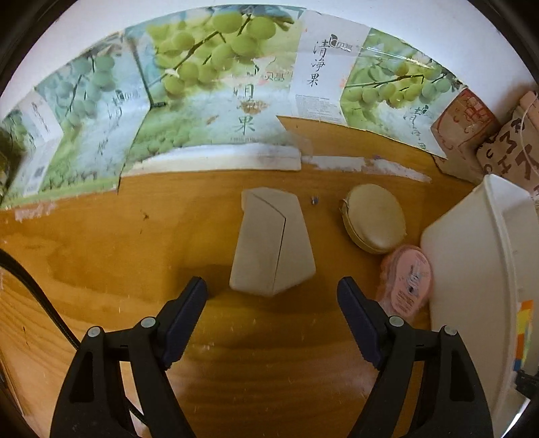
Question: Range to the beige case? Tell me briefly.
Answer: Somewhere near 0.11m.

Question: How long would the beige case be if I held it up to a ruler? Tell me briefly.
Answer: Around 0.06m long.

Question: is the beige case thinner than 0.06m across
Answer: yep

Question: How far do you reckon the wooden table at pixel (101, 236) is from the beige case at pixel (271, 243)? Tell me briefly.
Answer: That's roughly 0.13m.

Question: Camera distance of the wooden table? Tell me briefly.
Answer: Looks like 0.12m.

